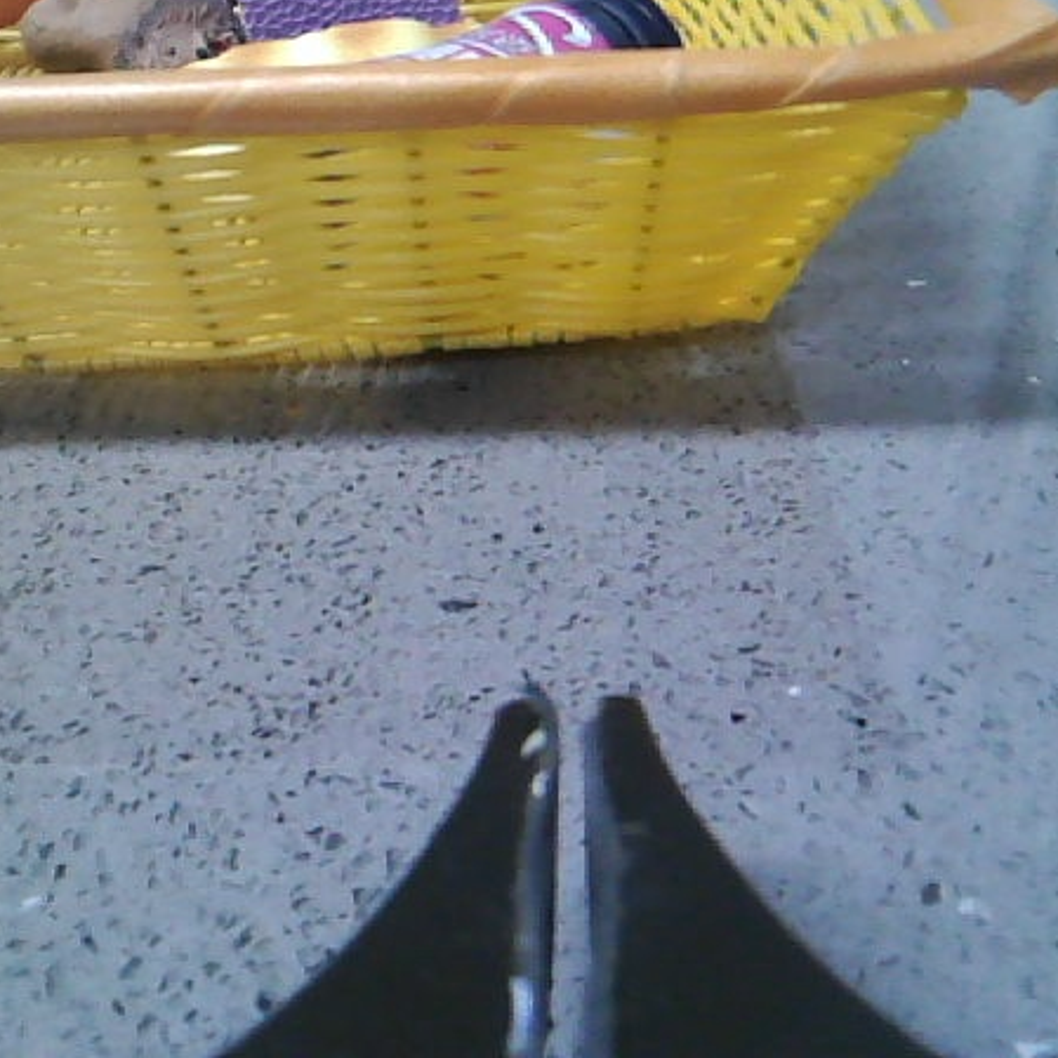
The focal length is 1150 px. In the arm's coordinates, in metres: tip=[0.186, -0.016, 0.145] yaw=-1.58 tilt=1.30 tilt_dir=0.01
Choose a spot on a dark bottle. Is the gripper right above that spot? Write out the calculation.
Dark bottle: at (561, 29)
Spot straight below the gripper: (582, 1001)
Offset right in the image: about 0.005 m
Offset up in the image: about 0.175 m
Image right, in the arm's axes = (cos(yaw), sin(yaw)) = (cos(-1.58), sin(-1.58)) = (-0.009, -1.000)
Image up, in the arm's axes = (-sin(yaw), cos(yaw)) = (1.000, -0.009)
Move = offset right * image right + offset up * image up = 0.005 * (-0.009, -1.000) + 0.175 * (1.000, -0.009) = (0.175, -0.007) m
New position = tip + move = (0.186, -0.016) + (0.175, -0.007) = (0.361, -0.023) m
Length of the move = sqrt(0.175^2 + (-0.007)^2) = 0.175 m
Lined up (within 0.02 m)? 0.175 >= 0.02, so no
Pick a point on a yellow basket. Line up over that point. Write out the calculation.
Yellow basket: at (380, 232)
Spot straight below the gripper: (582, 1001)
Offset right in the image: about -0.029 m
Offset up in the image: about 0.111 m
Image right, in the arm's axes = (cos(yaw), sin(yaw)) = (cos(-1.58), sin(-1.58)) = (-0.009, -1.000)
Image up, in the arm's axes = (-sin(yaw), cos(yaw)) = (1.000, -0.009)
Move = offset right * image right + offset up * image up = -0.029 * (-0.009, -1.000) + 0.111 * (1.000, -0.009) = (0.111, 0.028) m
New position = tip + move = (0.186, -0.016) + (0.111, 0.028) = (0.297, 0.012) m
Length of the move = sqrt(0.111^2 + 0.028^2) = 0.114 m
Lined up before moving (within 0.02 m)? 0.114 >= 0.02, so no
